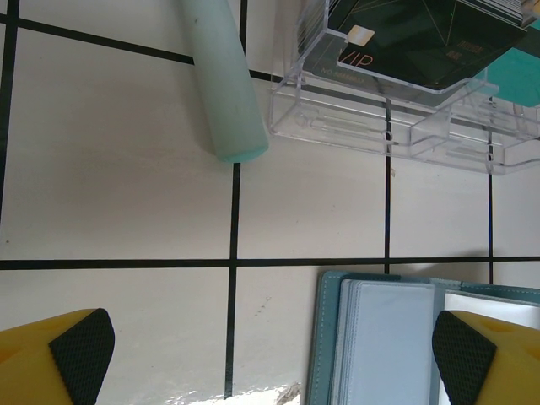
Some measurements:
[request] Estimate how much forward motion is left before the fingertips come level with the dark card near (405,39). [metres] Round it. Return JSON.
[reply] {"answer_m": 0.10}
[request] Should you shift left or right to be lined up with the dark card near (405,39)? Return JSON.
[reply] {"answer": "right"}
